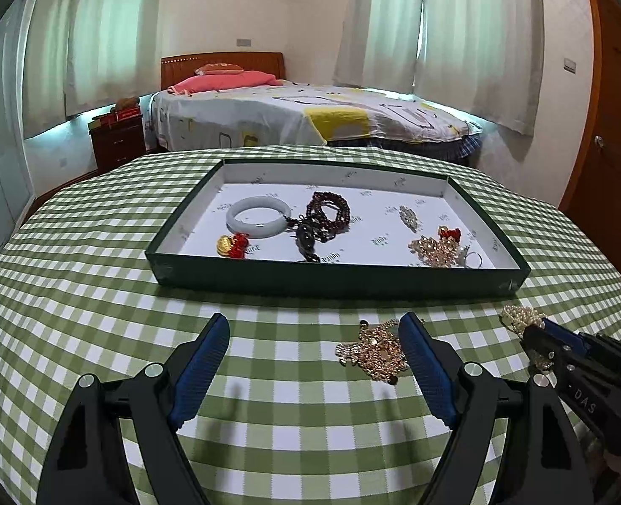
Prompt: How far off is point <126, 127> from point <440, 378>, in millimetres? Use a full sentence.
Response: The distance of point <440, 378> from point <126, 127> is about 2234 millimetres.

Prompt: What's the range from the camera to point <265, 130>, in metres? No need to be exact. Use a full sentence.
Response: Measured from the camera, point <265, 130> is 0.65 metres away.

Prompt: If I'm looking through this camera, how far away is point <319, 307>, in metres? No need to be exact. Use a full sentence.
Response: The depth of point <319, 307> is 0.19 metres.

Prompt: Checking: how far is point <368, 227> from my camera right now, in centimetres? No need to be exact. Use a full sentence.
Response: Point <368, 227> sits 27 centimetres from the camera.

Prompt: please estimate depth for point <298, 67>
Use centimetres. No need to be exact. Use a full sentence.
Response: Point <298, 67> appears at a camera distance of 227 centimetres.

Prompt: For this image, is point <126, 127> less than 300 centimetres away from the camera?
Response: yes

